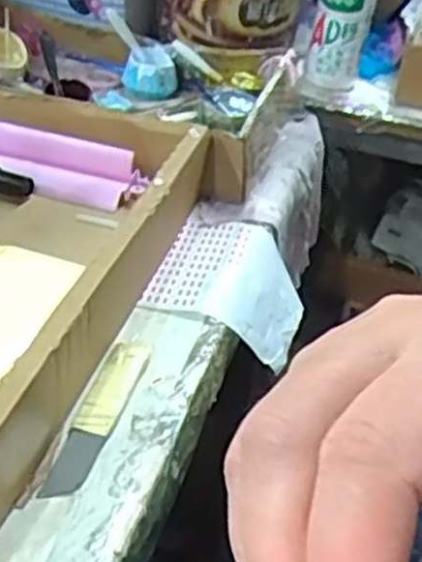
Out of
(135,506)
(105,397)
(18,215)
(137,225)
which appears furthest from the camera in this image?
(18,215)

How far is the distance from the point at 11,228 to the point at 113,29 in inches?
11.43

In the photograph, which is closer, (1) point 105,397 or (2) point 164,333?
(1) point 105,397

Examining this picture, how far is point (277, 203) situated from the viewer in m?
0.570

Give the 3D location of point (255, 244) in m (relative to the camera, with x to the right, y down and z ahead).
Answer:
(0.029, -0.024, 0.523)

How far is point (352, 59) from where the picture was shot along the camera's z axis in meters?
0.738

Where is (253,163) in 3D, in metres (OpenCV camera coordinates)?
(0.029, -0.080, 0.545)

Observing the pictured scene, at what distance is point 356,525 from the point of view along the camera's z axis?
0.129m

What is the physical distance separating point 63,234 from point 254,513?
37.4 cm

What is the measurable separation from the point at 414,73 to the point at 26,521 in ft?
1.824

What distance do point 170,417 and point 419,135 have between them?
44.4 centimetres

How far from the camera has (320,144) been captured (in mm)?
667

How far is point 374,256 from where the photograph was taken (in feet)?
3.335

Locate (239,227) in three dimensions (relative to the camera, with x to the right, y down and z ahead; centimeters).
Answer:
(1.9, -3.5, 53.1)

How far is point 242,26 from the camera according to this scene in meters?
0.691

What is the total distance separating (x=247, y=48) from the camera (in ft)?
2.270

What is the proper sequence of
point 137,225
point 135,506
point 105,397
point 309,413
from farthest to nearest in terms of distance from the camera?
1. point 137,225
2. point 105,397
3. point 135,506
4. point 309,413

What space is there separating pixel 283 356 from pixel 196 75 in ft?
0.920

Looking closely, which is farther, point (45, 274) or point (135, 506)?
point (45, 274)

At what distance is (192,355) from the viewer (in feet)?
1.390

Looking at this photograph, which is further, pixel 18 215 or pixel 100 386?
pixel 18 215

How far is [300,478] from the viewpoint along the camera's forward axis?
0.461 ft

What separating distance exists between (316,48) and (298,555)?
0.663 m
